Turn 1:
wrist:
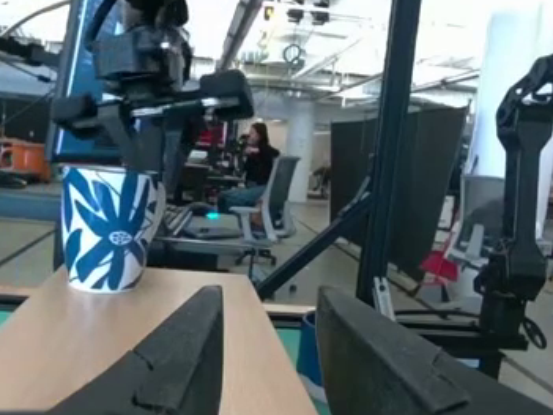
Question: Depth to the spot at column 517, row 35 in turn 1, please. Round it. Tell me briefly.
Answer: Roughly 3.46m.

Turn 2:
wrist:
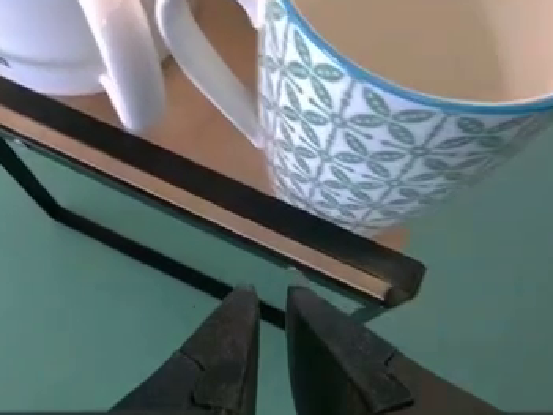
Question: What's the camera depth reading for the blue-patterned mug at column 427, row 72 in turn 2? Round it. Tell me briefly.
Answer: 0.16m, roughly.

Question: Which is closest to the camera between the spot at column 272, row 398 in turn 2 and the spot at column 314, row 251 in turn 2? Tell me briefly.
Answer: Going with the spot at column 314, row 251 in turn 2.

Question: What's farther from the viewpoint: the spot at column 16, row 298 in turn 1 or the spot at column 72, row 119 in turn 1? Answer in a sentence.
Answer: The spot at column 16, row 298 in turn 1 is the more distant one.

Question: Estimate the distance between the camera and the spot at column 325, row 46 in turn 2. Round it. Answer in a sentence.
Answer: I'd say 0.11m.

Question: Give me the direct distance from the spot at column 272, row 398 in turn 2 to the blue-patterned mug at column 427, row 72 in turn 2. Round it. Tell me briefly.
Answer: About 0.22m.

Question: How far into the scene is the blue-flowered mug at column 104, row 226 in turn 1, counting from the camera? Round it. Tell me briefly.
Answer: Roughly 0.41m from the viewpoint.

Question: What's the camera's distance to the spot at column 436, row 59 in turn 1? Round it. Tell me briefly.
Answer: 4.50m, roughly.

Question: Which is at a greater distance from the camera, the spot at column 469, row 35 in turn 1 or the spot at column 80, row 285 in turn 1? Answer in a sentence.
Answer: The spot at column 469, row 35 in turn 1 is the farther one.

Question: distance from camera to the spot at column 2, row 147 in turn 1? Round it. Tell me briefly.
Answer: About 1.37m from the camera.

